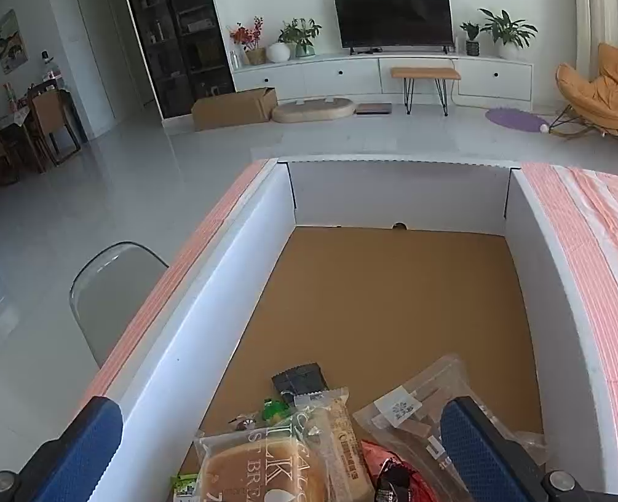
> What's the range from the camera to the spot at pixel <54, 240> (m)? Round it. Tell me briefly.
Close to 1.9 meters.
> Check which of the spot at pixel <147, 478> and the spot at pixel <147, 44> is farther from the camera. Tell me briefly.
Probably the spot at pixel <147, 44>.
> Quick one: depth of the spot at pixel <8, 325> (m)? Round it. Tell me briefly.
It's 1.3 meters away.
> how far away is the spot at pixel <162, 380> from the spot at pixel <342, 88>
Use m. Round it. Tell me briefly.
Approximately 2.9 meters.
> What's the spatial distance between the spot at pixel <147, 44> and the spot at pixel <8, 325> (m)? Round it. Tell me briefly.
roughly 2.7 meters
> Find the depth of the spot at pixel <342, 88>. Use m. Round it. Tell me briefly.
About 2.7 meters from the camera.
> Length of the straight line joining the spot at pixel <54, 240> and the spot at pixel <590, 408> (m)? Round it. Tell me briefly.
Somewhere around 2.4 meters.
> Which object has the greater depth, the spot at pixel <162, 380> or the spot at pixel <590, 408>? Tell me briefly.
I'd go with the spot at pixel <162, 380>.
